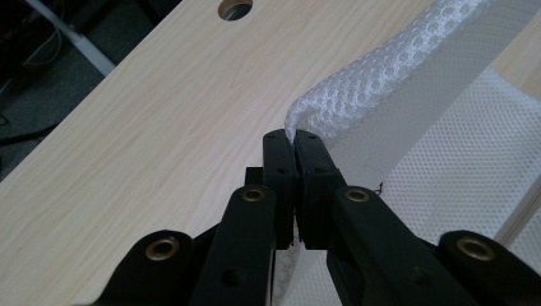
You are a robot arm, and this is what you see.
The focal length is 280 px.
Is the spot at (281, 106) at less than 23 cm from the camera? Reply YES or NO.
NO
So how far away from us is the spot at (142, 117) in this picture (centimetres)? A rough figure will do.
34 cm
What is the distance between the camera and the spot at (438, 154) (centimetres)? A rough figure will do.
25 cm
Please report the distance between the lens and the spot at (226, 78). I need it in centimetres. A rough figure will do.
33 cm
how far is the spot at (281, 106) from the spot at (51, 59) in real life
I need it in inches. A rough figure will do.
64 in
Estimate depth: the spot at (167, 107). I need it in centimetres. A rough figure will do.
33 cm
